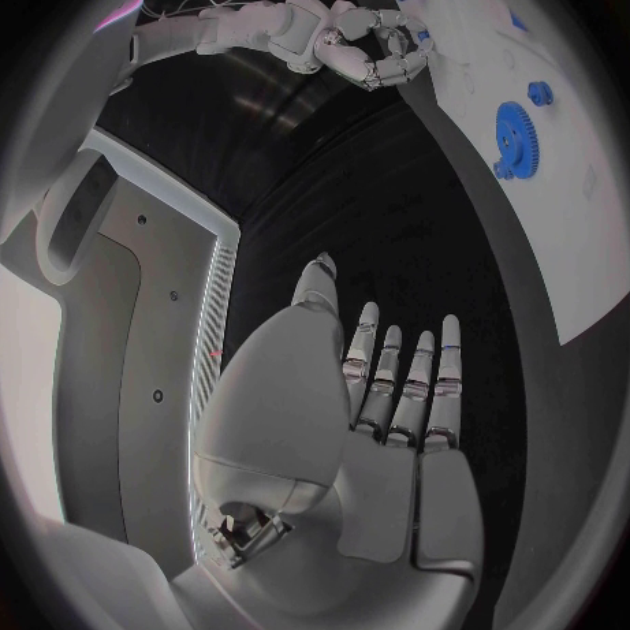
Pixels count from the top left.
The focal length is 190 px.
Please tell me the depth of pixel (192, 171) as seen from the camera. Use metres. Leave out the unit.
Answer: 1.2
Where along the depth axis is pixel (416, 161), counting from the camera in metres? Leave out the unit.
Answer: 0.6
Checking: how far is pixel (189, 287) from my camera right now in metres? Leave out the unit.
Answer: 1.3
